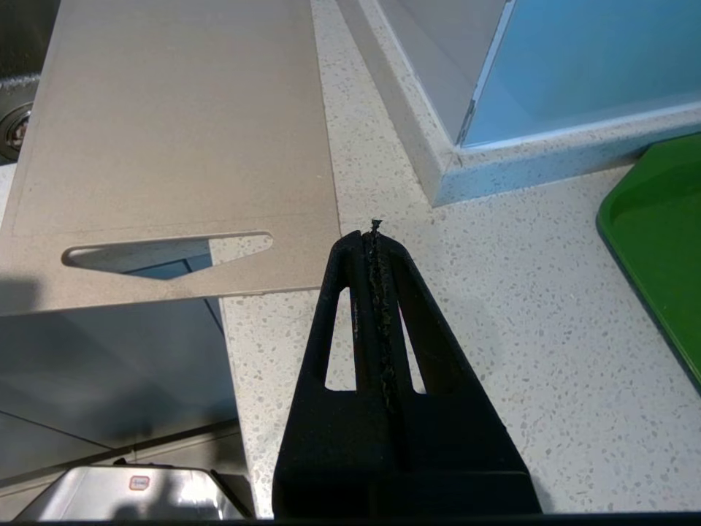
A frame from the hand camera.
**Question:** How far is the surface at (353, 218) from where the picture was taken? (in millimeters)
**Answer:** 351 millimeters from the camera.

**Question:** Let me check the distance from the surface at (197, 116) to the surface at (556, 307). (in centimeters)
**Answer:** Estimated: 31.6 centimeters.

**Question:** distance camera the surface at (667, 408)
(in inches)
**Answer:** Roughly 11.7 inches.

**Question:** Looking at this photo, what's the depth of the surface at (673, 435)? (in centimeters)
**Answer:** Maybe 28.9 centimeters.

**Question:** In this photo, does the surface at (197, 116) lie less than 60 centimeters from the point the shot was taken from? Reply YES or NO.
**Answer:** YES

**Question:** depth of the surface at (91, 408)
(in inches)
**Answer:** I'd estimate 26.7 inches.

